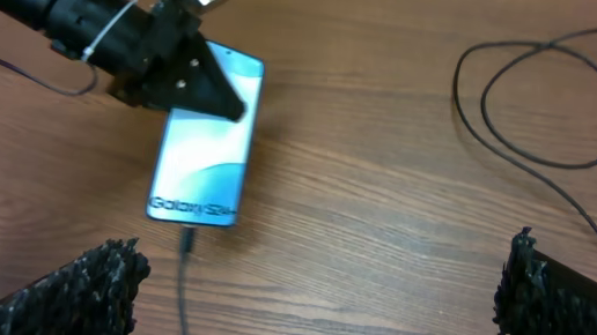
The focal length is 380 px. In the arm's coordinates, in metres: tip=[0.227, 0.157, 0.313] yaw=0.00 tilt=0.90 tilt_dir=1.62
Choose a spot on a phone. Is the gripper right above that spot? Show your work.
Phone: pixel (205, 146)
Going straight down, the gripper lands at: (344, 303)
Gap right in the picture ~ -0.108 m
Gap up in the picture ~ 0.112 m
Picture right, in the arm's axes = (cos(yaw), sin(yaw)) = (cos(0.00), sin(0.00)) = (1.000, 0.000)
Picture up, in the arm's axes = (-sin(yaw), cos(yaw)) = (0.000, 1.000)
Move = gap right * picture right + gap up * picture up = -0.108 * (1.000, 0.000) + 0.112 * (0.000, 1.000) = (-0.108, 0.112) m
New position = tip + move = (0.227, 0.157) + (-0.108, 0.112) = (0.119, 0.269) m
Length of the move = sqrt((-0.108)**2 + 0.112**2) = 0.156 m
Lined up (within 0.02 m)? 0.156 >= 0.02, so no
